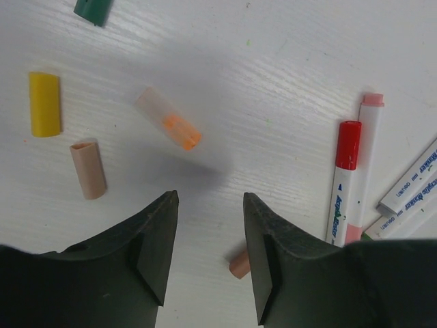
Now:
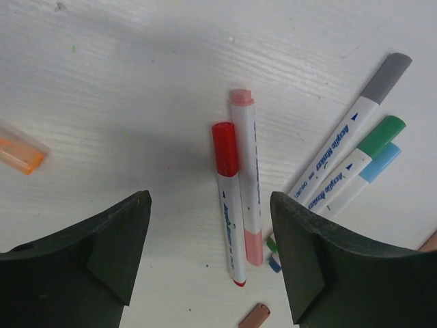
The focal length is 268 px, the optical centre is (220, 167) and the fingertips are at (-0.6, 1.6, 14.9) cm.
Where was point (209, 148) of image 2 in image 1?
[332, 142]
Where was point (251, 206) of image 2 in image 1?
[361, 200]
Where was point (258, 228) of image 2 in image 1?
[361, 222]
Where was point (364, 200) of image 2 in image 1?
out of view
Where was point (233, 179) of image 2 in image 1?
[352, 173]
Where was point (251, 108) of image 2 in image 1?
[381, 109]
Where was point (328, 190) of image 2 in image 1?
[425, 192]
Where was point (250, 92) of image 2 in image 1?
[382, 96]
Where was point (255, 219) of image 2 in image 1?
[362, 213]
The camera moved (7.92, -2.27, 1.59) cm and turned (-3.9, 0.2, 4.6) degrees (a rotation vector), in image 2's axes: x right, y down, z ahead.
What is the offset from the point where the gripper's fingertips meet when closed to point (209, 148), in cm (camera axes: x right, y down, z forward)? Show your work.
Match in image 1: (332, 142)
Lens distortion: small
Corrected for the turn = (332, 142) rotated by (3.9, -0.2, -4.6) degrees = (329, 115)
Shift in x = 329 - 209 = 120 px
Pixels from centre = 329 - 220 = 109 px
Depth = (focal length · move right - pixels from centre · move ahead) / shift = (268 · 7.92 - 109 · 1.59) / 120 = (2122.56 - 173.31) / 120 = 1949.25 / 120 = 16.2 cm
Right of the camera = (x - centre x) · depth / focal length = (209 - 220) · 16.2 / 268 = -0.7 cm
Down from the camera = (y - centre y) · depth / focal length = (148 - 167) · 16.2 / 268 = -1.1 cm
Offset = (right, down, depth) - fingertips = (-0.7, -1.1, 16.2) - (-0.6, 1.6, 14.9) = (-0.1, -2.7, 1.3) cm
Between the fingers? no
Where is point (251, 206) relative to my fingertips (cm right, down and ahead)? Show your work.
Match in image 1: (361, 200)
Lens distortion: small
Corrected for the turn = (361, 200) rotated by (3.9, -0.2, -4.6) degrees = (361, 170)
Shift in x = 361 - 251 = 110 px
Pixels from centre = 361 - 220 = 141 px
Depth = (focal length · move right - pixels from centre · move ahead) / shift = (268 · 7.92 - 141 · 1.59) / 110 = (2122.56 - 224.19) / 110 = 1898.37 / 110 = 17.3 cm
Right of the camera = (x - centre x) · depth / focal length = (251 - 220) · 17.3 / 268 = 2.0 cm
Down from the camera = (y - centre y) · depth / focal length = (206 - 167) · 17.3 / 268 = 2.5 cm
Offset = (right, down, depth) - fingertips = (2.0, 2.5, 17.3) - (-0.6, 1.6, 14.9) = (2.6, 0.9, 2.4) cm
Between the fingers? no
